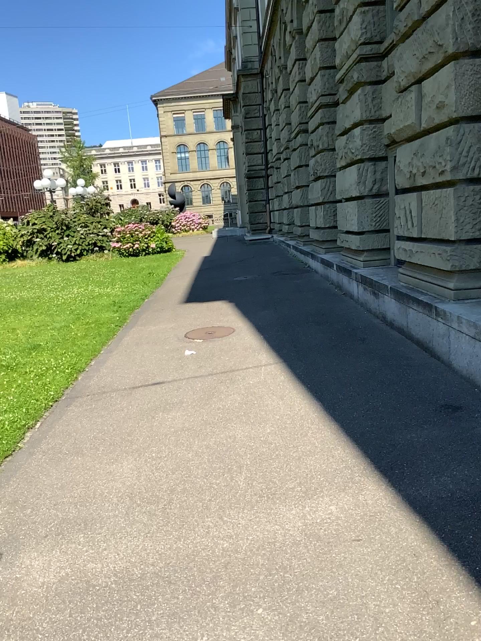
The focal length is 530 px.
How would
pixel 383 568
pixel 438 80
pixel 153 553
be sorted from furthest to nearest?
pixel 438 80
pixel 153 553
pixel 383 568

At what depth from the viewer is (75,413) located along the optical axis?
4.48m

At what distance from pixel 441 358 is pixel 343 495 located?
2.33 metres

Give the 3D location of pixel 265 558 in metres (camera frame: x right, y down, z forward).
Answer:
(0.12, 1.11, 2.41)

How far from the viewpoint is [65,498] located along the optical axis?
3.12 metres

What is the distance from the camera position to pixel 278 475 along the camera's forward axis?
3156 millimetres

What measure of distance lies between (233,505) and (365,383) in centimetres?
197

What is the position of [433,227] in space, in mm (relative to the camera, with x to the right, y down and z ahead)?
(1785, -788, 4906)

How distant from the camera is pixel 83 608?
221 cm

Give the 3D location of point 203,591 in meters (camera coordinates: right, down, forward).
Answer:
(-0.15, 1.17, 2.24)

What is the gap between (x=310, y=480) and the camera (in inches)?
120

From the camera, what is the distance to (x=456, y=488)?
109 inches

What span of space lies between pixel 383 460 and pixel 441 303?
2207mm

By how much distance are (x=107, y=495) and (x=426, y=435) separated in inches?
78.6

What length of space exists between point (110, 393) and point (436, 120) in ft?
12.6

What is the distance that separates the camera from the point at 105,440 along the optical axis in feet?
12.8

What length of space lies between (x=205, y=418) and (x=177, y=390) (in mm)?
746

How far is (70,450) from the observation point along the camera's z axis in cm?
376

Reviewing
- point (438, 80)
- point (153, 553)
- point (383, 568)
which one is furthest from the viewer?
point (438, 80)

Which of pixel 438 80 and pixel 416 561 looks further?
pixel 438 80

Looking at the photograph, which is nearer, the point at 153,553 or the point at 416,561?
the point at 416,561

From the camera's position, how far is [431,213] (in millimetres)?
4934

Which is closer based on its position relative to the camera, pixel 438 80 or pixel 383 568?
pixel 383 568
